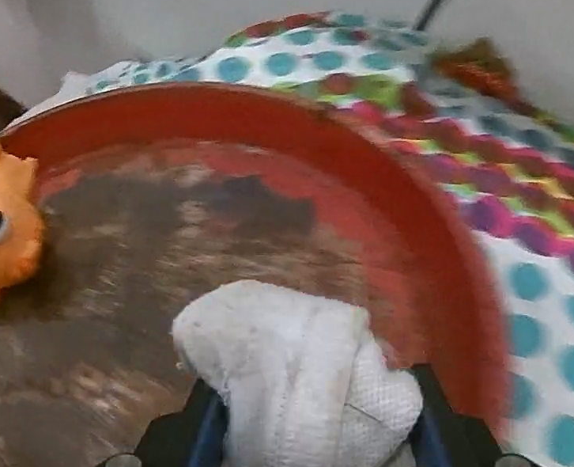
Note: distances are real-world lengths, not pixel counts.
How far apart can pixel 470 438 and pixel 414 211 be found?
0.515 feet

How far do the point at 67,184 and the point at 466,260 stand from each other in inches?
9.27

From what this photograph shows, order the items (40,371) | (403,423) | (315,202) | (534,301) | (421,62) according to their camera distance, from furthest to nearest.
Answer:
(421,62)
(315,202)
(534,301)
(40,371)
(403,423)

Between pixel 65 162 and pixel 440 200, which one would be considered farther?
pixel 65 162

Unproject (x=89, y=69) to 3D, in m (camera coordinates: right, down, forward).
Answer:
(-0.384, -0.317, 0.851)

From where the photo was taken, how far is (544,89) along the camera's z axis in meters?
0.338

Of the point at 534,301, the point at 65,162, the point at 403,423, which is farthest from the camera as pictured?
the point at 65,162

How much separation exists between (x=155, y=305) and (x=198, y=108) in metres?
0.133

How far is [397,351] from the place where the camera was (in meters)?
0.203

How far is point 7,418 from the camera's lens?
0.180 metres

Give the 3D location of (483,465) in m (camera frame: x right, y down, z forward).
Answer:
(0.035, 0.042, 0.075)

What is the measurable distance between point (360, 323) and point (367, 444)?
0.095 ft

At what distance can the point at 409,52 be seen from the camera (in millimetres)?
349

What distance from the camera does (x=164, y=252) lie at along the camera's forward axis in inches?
9.66

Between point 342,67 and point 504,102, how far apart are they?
131 mm

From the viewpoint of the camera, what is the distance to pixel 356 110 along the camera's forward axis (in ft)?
1.030

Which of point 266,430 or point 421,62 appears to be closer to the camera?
point 266,430

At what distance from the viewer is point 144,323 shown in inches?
8.51

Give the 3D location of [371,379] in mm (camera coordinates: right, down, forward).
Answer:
(18, 31, 99)

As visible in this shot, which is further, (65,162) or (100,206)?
(65,162)

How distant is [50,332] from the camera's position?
0.212m

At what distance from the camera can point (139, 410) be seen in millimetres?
187

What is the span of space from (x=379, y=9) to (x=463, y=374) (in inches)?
13.43
